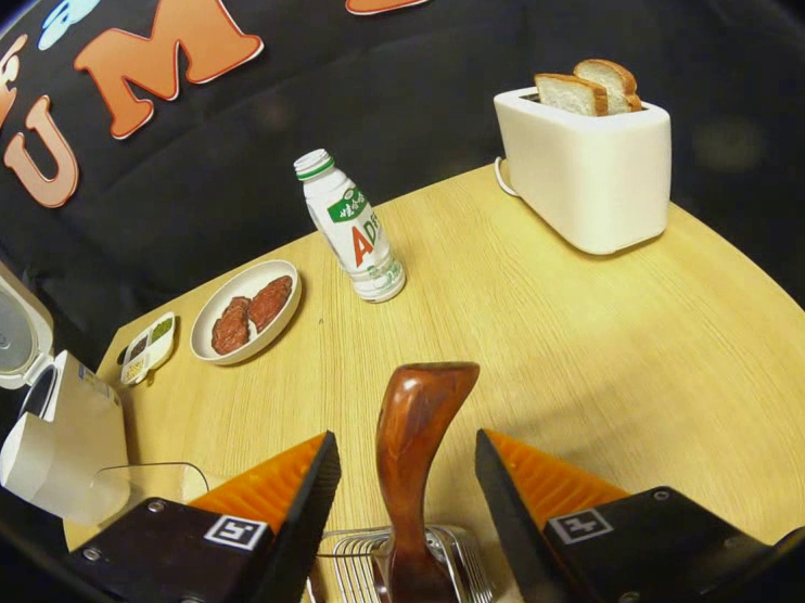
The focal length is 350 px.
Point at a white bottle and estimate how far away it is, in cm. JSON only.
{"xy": [341, 209], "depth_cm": 31.6}
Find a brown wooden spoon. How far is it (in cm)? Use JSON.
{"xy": [427, 385], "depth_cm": 9.8}
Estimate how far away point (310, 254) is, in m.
0.557
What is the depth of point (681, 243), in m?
0.281
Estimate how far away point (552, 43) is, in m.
0.456
